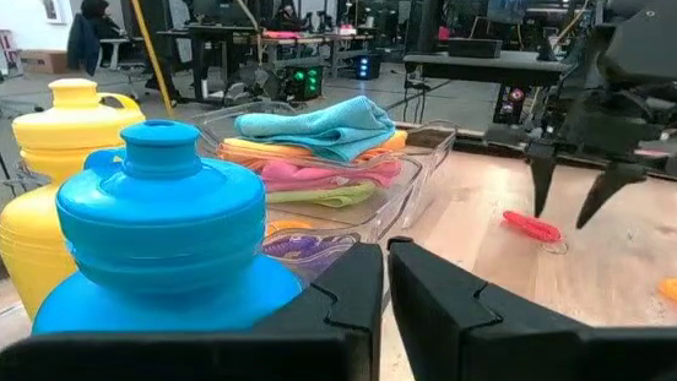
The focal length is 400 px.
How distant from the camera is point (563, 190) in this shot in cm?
48.4

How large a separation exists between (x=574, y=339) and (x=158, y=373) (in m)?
0.036

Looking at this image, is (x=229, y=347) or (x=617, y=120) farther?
(x=617, y=120)

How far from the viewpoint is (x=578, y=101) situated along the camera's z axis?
0.347 metres

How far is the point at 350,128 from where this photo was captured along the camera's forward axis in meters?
0.403

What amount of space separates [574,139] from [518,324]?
13.57 inches

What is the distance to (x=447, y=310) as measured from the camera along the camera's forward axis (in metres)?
0.063

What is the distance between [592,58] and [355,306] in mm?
369

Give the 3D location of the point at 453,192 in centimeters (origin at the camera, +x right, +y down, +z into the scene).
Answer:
(13.1, 0.3, 45.7)

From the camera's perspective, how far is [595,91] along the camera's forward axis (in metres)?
0.333

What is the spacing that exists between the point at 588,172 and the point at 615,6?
0.933 ft

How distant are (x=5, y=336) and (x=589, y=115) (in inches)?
17.50

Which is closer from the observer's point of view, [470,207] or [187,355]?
[187,355]

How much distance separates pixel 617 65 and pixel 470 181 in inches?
8.37

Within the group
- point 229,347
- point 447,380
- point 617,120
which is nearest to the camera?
point 229,347

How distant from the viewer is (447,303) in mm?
65

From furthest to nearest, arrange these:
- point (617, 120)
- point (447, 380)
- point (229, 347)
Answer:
point (617, 120), point (447, 380), point (229, 347)

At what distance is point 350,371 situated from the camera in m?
0.037

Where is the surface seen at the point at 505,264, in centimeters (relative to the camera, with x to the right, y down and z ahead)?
(13.6, 6.0, 32.4)

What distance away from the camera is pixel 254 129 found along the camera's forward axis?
426 millimetres

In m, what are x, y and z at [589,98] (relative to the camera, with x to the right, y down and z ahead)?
(0.212, -0.078, 0.335)

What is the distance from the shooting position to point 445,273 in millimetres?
78

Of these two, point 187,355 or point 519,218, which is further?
point 519,218
